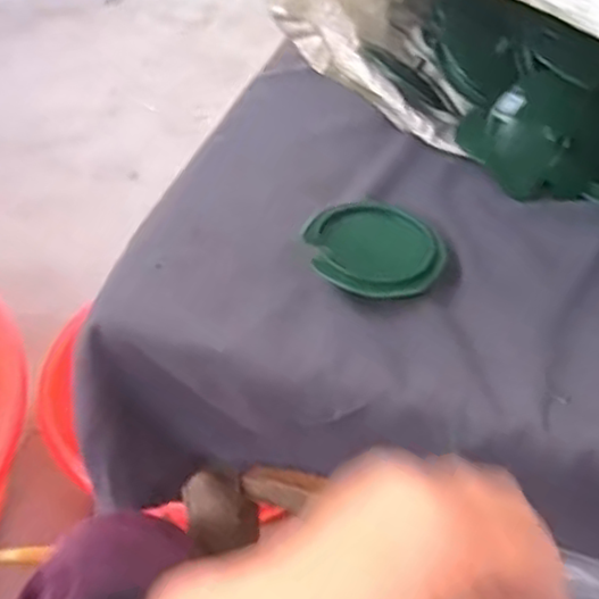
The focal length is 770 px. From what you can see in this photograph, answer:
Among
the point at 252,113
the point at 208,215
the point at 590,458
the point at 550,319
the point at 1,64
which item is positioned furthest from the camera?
the point at 1,64

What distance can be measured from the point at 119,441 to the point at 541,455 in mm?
228

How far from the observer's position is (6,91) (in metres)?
1.409

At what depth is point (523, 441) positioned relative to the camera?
34.7cm

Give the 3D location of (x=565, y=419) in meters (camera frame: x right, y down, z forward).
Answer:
(0.119, 0.054, 0.348)

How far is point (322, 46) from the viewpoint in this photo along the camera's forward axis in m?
0.494

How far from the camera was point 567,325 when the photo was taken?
389mm

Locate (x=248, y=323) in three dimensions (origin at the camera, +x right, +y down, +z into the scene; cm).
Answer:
(-2.6, 1.2, 38.7)

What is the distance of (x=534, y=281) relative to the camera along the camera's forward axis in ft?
1.345

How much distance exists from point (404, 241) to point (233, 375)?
11.4cm

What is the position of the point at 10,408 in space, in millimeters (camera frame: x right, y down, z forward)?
(-272, 103, 714)

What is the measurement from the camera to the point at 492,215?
446 millimetres

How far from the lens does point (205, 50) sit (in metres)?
1.593

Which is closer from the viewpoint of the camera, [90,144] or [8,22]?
[90,144]

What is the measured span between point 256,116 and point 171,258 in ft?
0.500

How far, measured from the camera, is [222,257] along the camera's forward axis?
419mm

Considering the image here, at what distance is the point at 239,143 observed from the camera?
498mm

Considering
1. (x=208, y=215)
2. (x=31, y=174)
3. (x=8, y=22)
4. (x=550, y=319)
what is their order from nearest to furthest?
(x=550, y=319), (x=208, y=215), (x=31, y=174), (x=8, y=22)

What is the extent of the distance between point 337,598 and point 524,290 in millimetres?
224

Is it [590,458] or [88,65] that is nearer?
[590,458]

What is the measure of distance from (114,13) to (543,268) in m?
1.564

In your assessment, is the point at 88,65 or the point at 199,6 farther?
the point at 199,6
